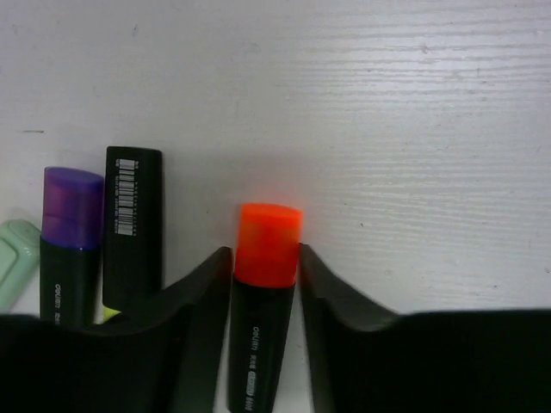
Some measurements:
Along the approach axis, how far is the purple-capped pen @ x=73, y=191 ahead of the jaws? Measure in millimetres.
About 17 millimetres
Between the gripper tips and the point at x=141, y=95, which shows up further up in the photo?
The point at x=141, y=95
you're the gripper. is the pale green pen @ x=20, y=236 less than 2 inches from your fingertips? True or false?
False
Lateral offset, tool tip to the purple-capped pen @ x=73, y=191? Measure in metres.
0.081 metres to the left
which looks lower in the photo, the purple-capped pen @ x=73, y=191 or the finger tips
The finger tips
